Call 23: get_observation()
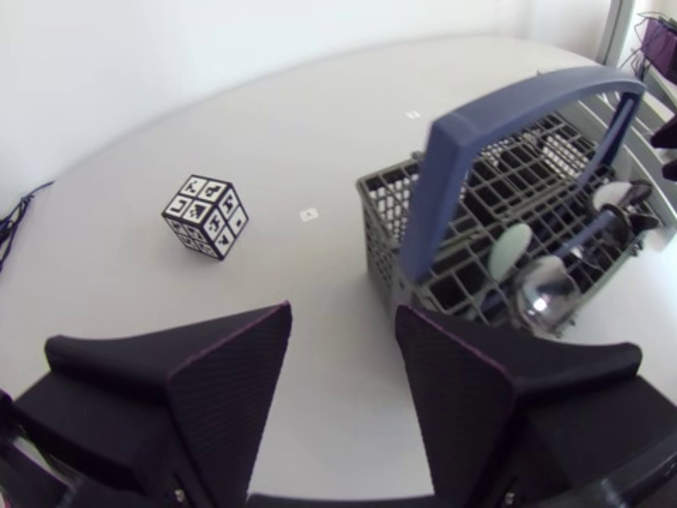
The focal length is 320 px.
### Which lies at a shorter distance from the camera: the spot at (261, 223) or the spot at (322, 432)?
spot at (322, 432)

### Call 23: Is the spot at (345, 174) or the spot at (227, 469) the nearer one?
spot at (227, 469)

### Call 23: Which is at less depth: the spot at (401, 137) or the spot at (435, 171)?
spot at (435, 171)

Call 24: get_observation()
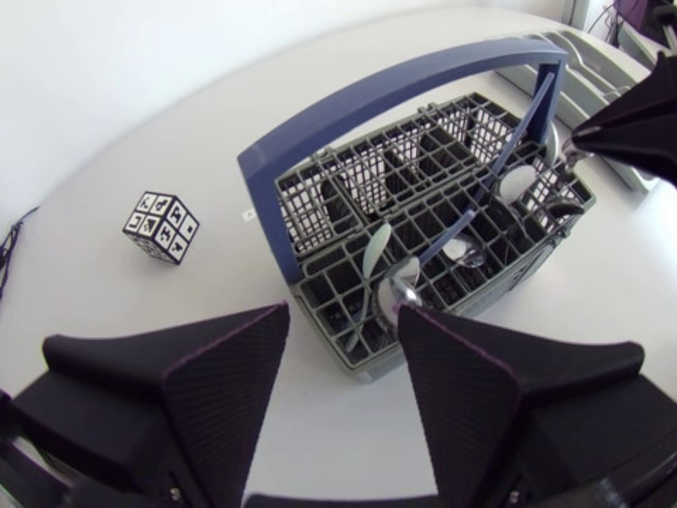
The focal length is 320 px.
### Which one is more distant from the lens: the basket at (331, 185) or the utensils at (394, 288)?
basket

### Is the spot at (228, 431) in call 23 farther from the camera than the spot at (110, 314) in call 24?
no

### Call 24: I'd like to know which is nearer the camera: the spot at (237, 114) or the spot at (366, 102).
spot at (366, 102)

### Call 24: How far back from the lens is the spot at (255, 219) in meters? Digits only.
0.367

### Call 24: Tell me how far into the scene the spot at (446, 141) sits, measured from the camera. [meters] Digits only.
0.227

